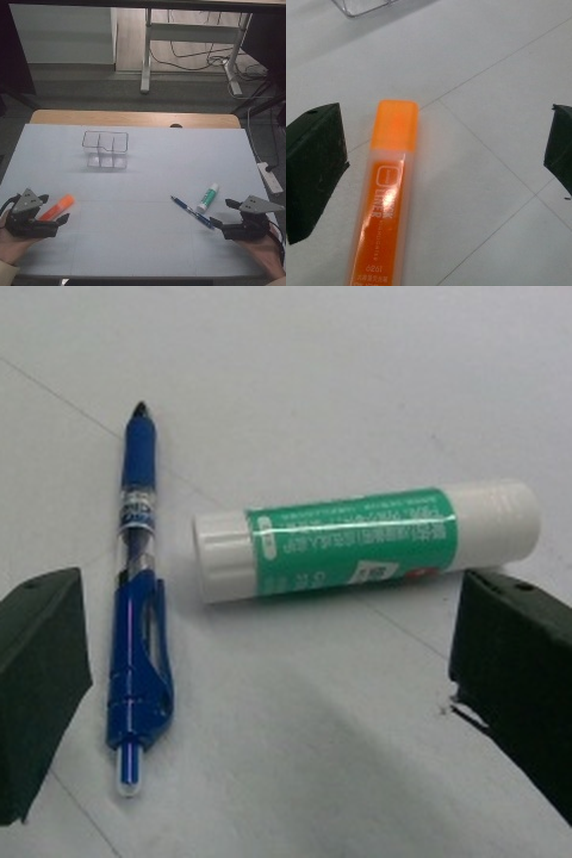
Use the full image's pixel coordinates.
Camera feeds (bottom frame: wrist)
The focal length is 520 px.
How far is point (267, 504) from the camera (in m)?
0.181
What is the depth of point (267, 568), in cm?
13.9
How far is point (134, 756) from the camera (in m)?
0.121
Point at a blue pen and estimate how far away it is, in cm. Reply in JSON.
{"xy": [137, 601], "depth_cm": 14.2}
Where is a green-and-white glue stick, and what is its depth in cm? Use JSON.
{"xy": [363, 539], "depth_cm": 14.0}
